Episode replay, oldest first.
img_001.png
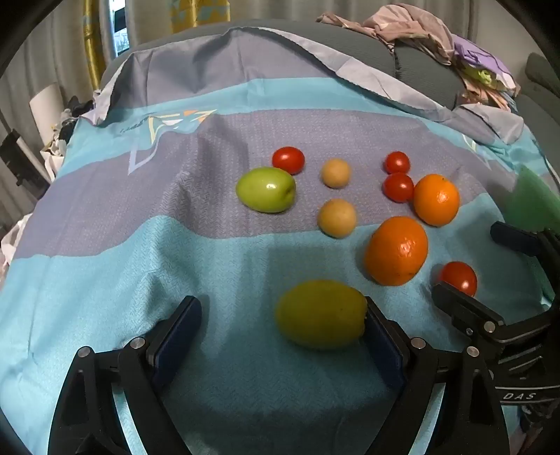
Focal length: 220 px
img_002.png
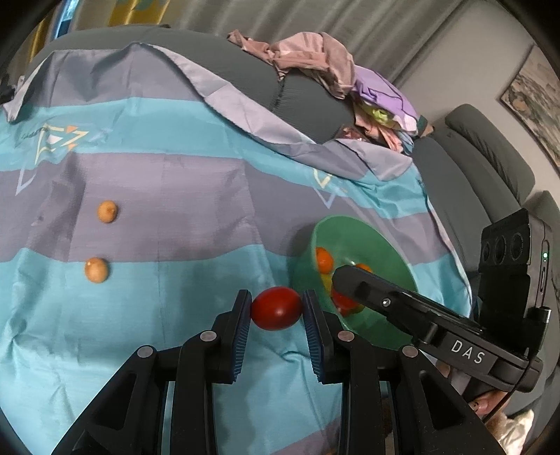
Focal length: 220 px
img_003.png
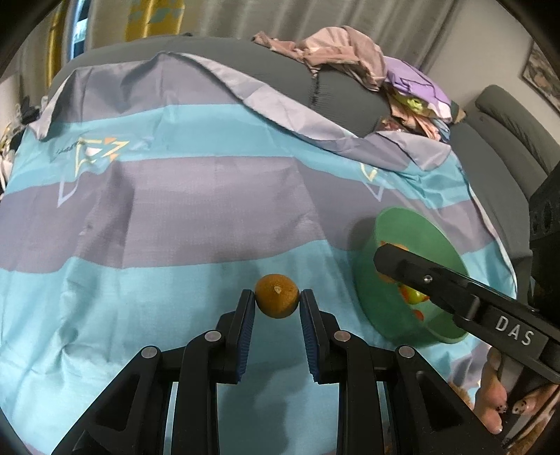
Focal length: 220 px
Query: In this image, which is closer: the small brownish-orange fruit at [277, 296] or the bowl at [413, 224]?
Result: The small brownish-orange fruit.
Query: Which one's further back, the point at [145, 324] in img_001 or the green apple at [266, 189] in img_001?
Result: The green apple at [266, 189] in img_001.
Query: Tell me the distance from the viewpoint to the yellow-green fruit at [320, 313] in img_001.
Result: 89mm.
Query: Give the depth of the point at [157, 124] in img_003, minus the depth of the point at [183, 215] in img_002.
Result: 99mm.
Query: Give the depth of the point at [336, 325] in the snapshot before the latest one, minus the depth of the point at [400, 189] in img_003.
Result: -397mm.
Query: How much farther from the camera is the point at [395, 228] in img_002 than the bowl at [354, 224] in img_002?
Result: 275mm.
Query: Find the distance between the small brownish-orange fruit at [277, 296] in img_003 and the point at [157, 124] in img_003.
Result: 452mm.
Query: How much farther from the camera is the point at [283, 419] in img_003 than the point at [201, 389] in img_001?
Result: 58mm.
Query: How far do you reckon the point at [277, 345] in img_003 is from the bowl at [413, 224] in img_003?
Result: 270mm.
